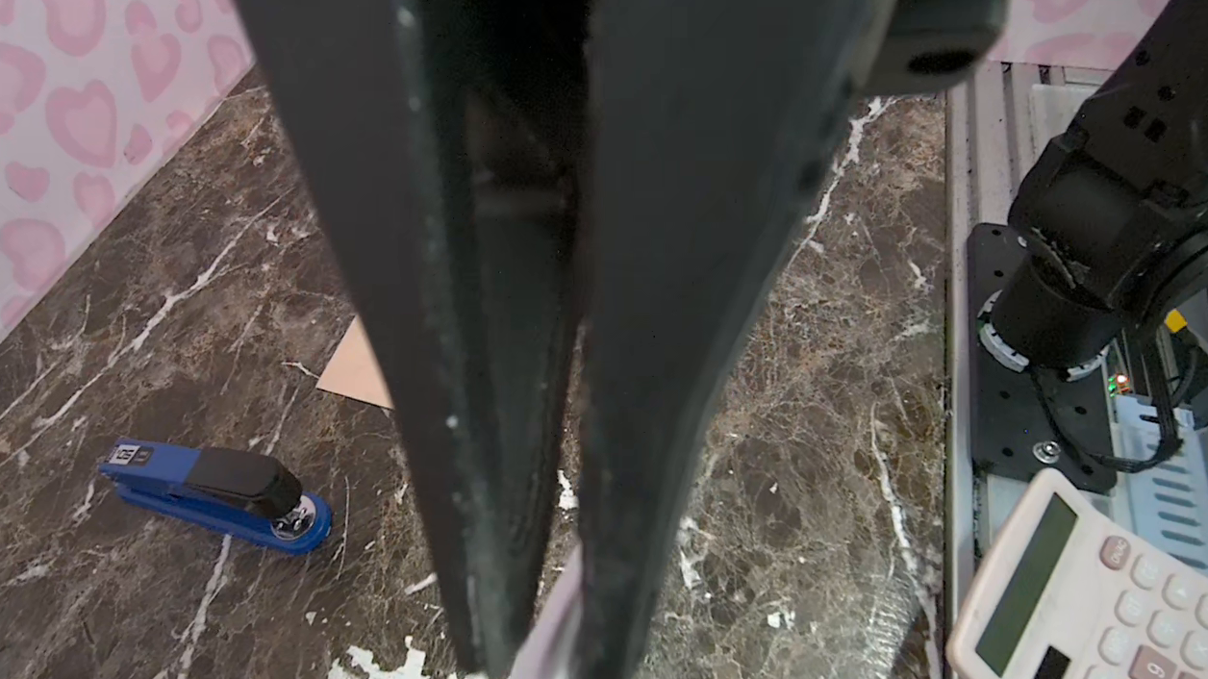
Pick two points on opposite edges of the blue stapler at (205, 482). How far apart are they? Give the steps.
Real size ≈ 15.0 cm
Opposite edges: (109, 451), (331, 523)
Size in pixels = √((331 − 109)² + (523 − 451)²) = 233 px
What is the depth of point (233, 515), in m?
0.413
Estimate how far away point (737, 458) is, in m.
0.408
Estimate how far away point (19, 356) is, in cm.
52.5
